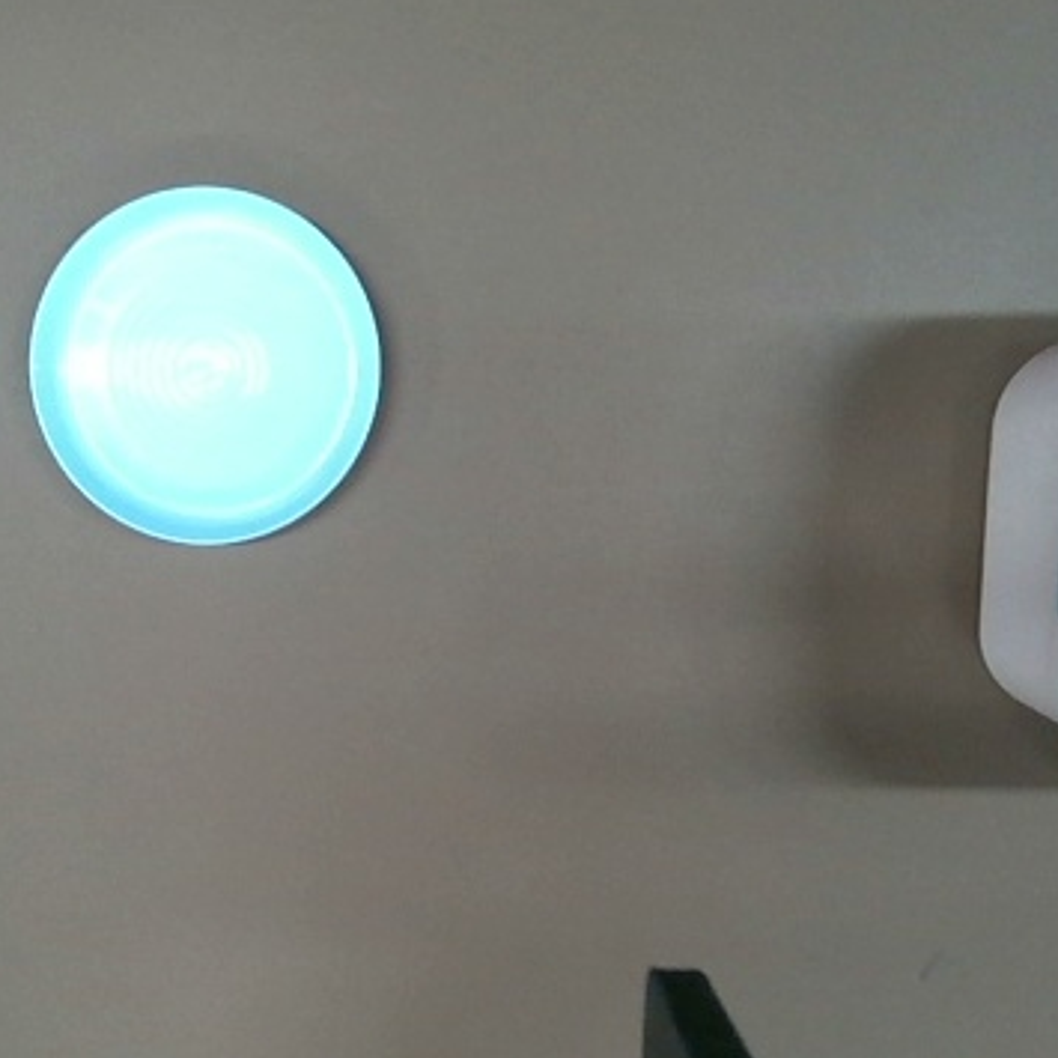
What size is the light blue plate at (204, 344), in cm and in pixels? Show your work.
Real size: about 18.5 cm
Opposite edges: (205, 189), (205, 543)
Apparent size = 543 - 189 = 354 px
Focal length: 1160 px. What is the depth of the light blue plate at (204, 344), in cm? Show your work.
Distance from the camera = focal length * real size / apparent size = 1160 * 18.5 / 354 = 60.6 cm
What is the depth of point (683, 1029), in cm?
13.2
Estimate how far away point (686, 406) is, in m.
0.620
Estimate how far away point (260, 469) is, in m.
0.625
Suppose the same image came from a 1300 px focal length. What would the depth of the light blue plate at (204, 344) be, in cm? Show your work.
Distance from the camera = focal length * real size / apparent size = 1300 * 18.5 / 354 = 67.9 cm
